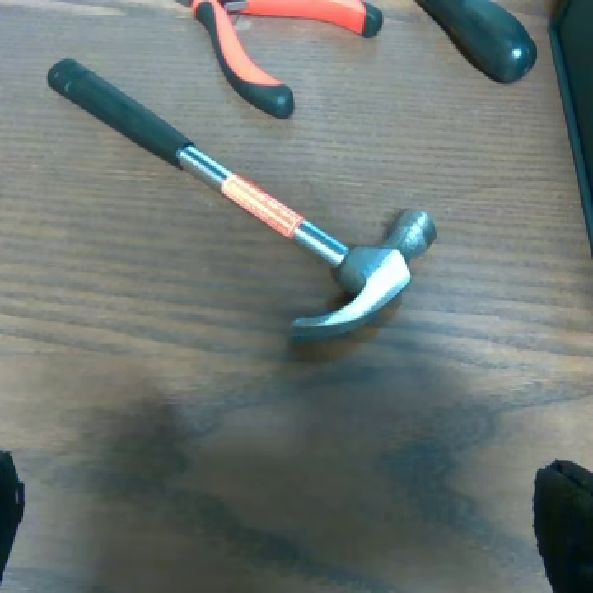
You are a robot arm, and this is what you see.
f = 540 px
The straight-line distance between the gripper tips and the hammer is 10.2 cm.
The straight-line distance between the gripper tips and the handle located at (76, 83) is 20.8 cm.
The straight-line distance between the gripper tips and the screwdriver is 23.3 cm.
